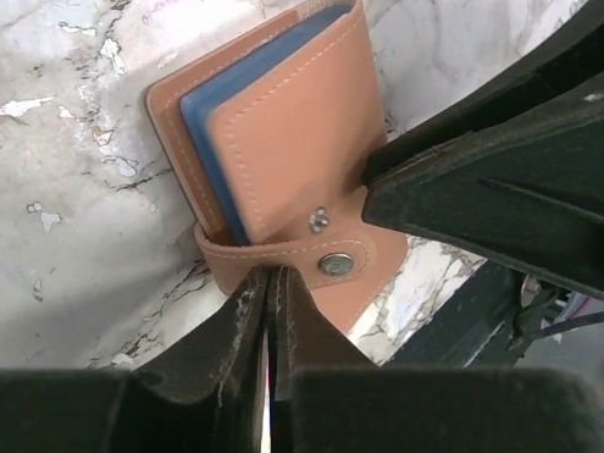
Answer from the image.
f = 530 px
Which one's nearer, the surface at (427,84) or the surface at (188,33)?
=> surface at (188,33)
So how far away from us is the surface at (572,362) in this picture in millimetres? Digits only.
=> 549
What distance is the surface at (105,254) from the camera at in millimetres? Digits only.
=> 141
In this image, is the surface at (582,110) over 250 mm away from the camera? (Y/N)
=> N
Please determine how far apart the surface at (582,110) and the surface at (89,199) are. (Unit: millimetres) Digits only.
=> 125
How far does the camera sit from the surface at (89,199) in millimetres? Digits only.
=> 134
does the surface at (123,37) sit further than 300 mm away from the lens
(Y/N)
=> N
